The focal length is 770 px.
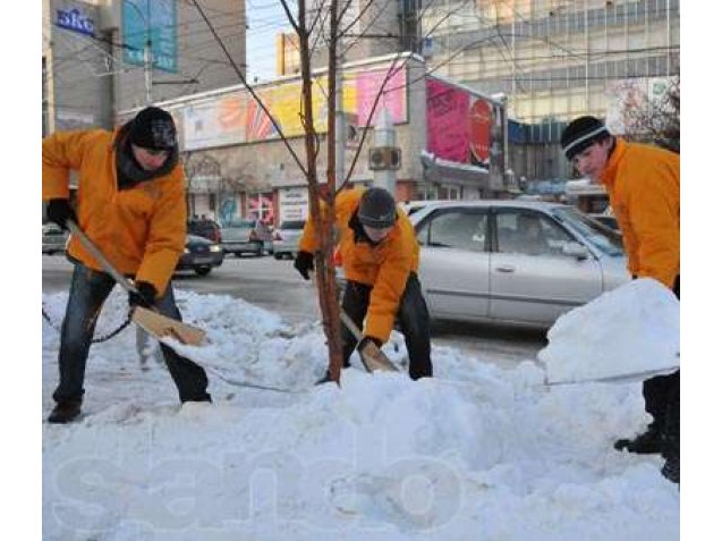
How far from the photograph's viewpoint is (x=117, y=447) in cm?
330

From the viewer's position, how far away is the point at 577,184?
39645 millimetres

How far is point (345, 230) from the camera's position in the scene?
15.0 ft

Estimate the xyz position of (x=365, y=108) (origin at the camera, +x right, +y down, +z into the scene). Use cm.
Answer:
(16, -570, 2692)

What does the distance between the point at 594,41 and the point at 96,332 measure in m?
41.2

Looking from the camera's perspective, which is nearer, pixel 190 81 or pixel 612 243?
pixel 612 243

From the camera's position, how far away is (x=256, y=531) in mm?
2630

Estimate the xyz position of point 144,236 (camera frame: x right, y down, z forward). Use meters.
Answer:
(-1.12, -0.18, 3.95)

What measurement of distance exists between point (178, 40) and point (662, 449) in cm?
2892

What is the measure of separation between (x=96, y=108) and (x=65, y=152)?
1716 inches

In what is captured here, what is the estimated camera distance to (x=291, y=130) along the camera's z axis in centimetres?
2781

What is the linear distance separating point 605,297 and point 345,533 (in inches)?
54.9

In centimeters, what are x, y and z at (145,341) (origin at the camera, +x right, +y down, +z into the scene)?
(-157, 52, 557)

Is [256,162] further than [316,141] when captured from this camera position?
Yes

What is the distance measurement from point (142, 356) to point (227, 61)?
2400mm

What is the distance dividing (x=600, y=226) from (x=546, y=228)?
0.59 meters

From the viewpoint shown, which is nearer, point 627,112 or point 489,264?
point 489,264

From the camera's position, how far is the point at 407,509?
9.13 ft

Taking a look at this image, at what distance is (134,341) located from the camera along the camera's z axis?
6.37m

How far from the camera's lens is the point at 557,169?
48267 mm

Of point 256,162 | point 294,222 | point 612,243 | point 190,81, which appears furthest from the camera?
point 256,162

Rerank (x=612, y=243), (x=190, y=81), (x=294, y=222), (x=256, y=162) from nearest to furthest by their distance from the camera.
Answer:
(x=612, y=243), (x=190, y=81), (x=294, y=222), (x=256, y=162)

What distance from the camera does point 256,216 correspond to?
3178cm
